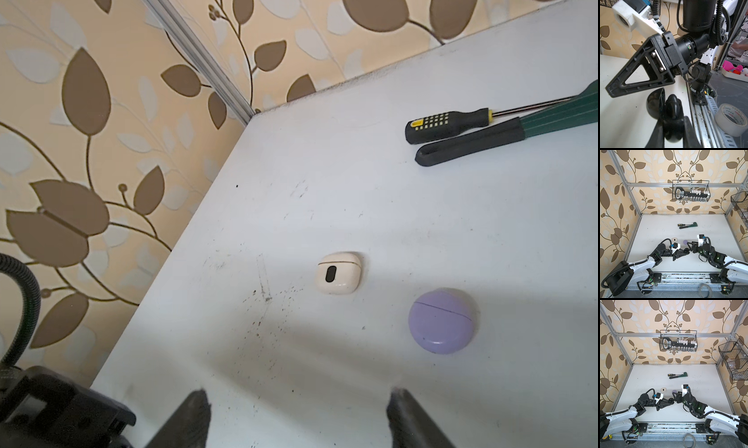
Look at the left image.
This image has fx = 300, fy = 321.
- Is the matte lavender puck case located at column 443, row 321 leftward or rightward of the gripper? Answer in a sentence.
- To line up with the matte lavender puck case located at column 443, row 321, the gripper must shift right.
- Say whether the cream case located at column 339, row 273 is less than 100 mm from the pincer tips. Yes or no?
- No.
- Is the matte lavender puck case located at column 443, row 321 still farther away than 90 mm along the line the tool tip is pointing? Yes or no?
- Yes.
